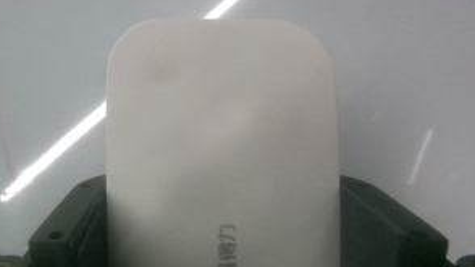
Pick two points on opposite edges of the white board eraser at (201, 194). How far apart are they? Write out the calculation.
Actual size ≈ 6.0 cm
Endpoints: (107, 194), (338, 194)
Size in pixels = 338 - 107 = 231 px
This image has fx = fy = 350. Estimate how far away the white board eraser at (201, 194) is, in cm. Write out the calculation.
Distance = focal length · actual size / size in pixels = 350 · 6.0 / 231 = 9.1 cm
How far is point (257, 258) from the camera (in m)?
0.089
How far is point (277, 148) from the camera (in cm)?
9.2
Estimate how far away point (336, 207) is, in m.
0.092
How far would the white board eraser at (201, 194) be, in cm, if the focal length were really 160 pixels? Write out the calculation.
Distance = focal length · actual size / size in pixels = 160 · 6.0 / 231 = 4.2 cm
